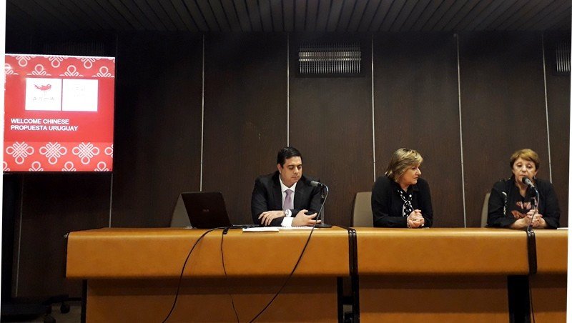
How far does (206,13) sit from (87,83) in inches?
46.2

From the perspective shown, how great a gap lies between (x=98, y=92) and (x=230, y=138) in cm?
121

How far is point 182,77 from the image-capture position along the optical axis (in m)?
4.09

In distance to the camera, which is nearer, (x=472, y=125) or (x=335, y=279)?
(x=335, y=279)

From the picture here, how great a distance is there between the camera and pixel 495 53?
162 inches

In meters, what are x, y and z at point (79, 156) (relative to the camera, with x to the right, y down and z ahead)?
(-1.73, -0.04, 3.57)

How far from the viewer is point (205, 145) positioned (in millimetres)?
4047

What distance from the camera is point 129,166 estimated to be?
3.99m

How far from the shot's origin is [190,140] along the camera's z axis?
4.05 meters

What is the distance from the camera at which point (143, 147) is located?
4012 millimetres

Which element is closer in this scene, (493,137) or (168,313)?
(168,313)

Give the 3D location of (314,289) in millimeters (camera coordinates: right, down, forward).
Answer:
(134, 610, 2031)

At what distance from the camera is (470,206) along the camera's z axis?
4.02m

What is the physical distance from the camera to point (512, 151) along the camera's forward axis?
405cm

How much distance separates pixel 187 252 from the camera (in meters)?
1.90

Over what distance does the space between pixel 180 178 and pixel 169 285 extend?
2085mm

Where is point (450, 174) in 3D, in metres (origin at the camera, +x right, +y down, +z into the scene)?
(1.55, 0.12, 4.04)

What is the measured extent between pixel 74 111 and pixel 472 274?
3.24m

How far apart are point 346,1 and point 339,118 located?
1.08 meters

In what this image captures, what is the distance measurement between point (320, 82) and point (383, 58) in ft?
2.14

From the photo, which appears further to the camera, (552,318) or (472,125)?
(472,125)
